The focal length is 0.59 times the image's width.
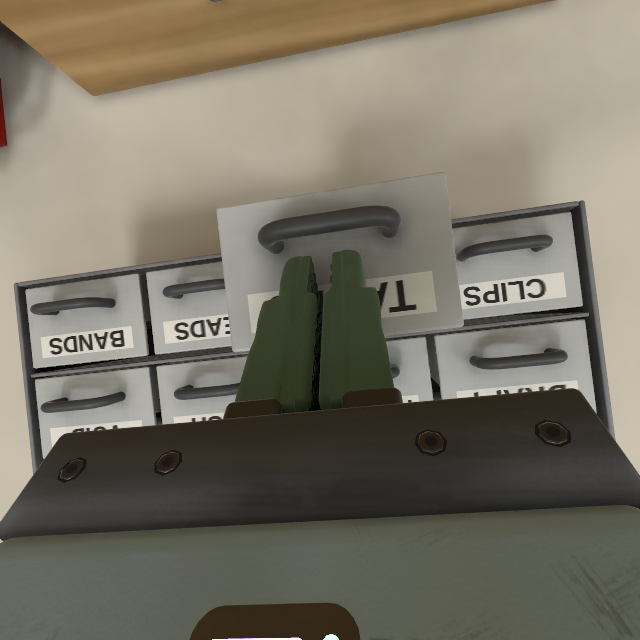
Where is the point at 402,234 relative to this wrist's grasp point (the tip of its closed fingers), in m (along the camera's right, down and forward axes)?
(0.034, -0.024, 0.018)

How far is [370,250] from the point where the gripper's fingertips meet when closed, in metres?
0.033

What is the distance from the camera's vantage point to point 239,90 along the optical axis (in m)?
0.478

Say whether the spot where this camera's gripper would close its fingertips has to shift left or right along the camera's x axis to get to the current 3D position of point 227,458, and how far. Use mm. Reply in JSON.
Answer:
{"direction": "left", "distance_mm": 18}

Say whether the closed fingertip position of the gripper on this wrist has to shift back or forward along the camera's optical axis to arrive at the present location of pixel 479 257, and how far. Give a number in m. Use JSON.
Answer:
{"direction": "forward", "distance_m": 0.132}

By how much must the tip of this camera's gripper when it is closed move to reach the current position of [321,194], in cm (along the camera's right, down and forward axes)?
(-0.2, -4.3, 2.3)

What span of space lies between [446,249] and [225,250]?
0.100 metres

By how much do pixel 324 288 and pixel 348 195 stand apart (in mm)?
43

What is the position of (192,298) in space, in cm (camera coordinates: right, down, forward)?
(-10.3, -1.7, 31.3)

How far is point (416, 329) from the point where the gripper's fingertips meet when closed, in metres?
0.047

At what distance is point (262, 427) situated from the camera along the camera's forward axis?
68 millimetres

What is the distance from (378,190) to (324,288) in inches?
1.96

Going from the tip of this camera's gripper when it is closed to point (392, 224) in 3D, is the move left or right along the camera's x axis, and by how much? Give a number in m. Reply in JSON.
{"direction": "right", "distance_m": 0.025}

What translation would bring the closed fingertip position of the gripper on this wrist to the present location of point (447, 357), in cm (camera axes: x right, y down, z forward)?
(9.2, 4.2, 13.5)

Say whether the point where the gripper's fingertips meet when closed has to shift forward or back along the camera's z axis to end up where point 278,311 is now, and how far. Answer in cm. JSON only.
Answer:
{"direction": "back", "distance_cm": 3.8}

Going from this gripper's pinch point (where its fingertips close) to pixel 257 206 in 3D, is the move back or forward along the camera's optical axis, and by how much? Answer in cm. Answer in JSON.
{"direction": "forward", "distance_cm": 2.6}

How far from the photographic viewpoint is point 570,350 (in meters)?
0.277

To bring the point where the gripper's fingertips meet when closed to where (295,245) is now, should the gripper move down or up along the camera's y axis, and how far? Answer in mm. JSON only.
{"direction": "up", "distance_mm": 20}

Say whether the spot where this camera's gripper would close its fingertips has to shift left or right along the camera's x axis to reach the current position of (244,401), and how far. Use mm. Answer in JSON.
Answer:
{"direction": "left", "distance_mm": 20}

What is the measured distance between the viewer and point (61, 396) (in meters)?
0.328
